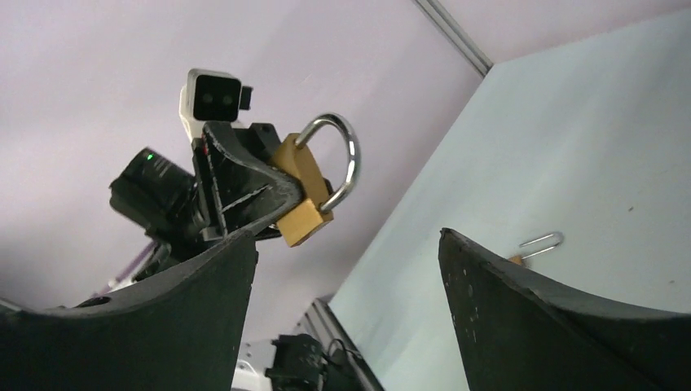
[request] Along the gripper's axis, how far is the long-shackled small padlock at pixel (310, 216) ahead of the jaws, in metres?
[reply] That'd be 0.051 metres.
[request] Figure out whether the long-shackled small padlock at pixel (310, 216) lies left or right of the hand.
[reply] Left, no doubt.
